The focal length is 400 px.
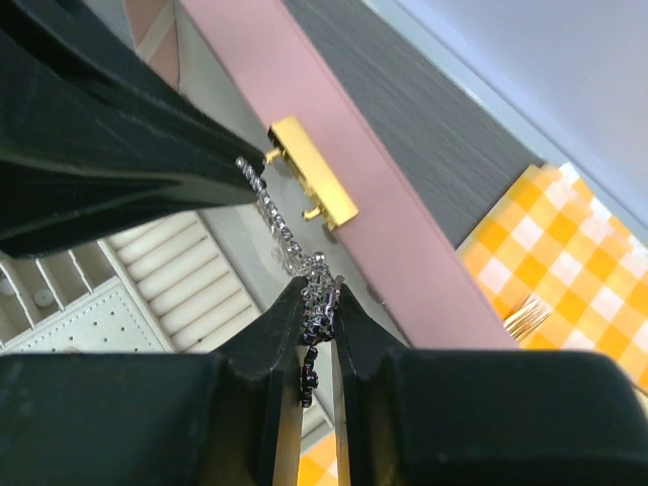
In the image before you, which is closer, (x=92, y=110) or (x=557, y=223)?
(x=92, y=110)

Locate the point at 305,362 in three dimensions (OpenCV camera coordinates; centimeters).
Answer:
(-0.6, 3.3, 10.7)

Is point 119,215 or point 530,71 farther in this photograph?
point 530,71

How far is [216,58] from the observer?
111 mm

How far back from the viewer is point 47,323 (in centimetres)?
24.7

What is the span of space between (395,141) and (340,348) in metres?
0.316

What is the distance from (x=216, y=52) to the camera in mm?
110

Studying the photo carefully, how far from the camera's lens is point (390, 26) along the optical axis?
1.268 feet

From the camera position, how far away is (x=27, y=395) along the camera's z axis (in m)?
0.032

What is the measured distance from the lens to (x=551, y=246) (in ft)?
1.202

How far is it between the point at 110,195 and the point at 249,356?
65 mm

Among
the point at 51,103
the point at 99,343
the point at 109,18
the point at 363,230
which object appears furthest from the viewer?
the point at 109,18

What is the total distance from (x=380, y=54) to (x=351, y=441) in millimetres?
388

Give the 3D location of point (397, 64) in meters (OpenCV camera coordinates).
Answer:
(0.069, -0.172, 0.382)

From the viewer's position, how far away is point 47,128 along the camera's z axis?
6.9cm

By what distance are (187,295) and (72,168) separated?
0.203 meters

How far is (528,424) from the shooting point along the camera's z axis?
0.031 metres

